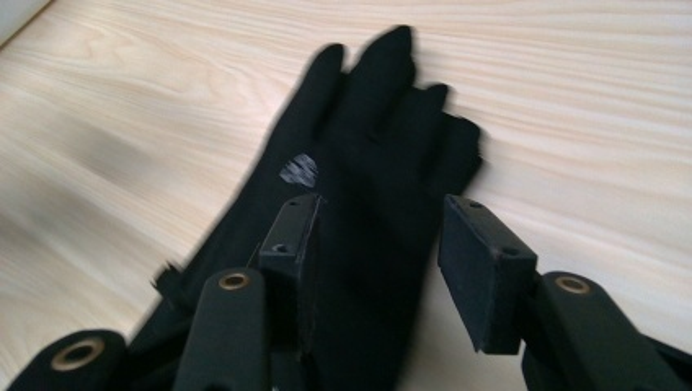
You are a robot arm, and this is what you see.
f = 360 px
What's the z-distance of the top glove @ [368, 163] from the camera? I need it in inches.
Roughly 6 in
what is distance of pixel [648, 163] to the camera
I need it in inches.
Roughly 6 in
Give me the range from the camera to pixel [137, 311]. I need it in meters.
Roughly 0.18 m
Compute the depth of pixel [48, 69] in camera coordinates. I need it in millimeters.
Roughly 293 mm
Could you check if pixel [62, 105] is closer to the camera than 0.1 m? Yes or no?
No
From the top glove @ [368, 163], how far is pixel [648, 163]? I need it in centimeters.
Roughly 12 cm
